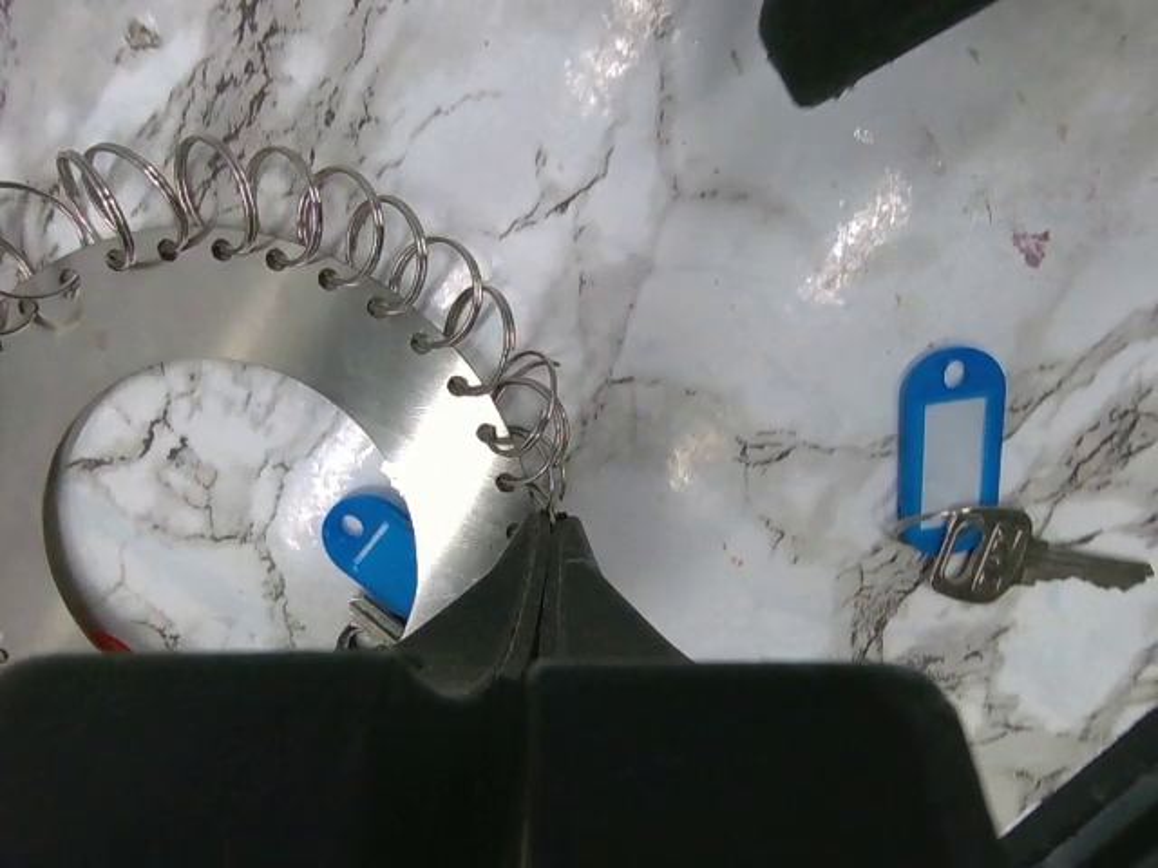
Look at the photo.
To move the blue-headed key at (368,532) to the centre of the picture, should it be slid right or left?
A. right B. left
A.
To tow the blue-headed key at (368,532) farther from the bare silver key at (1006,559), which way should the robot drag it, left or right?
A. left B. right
A.
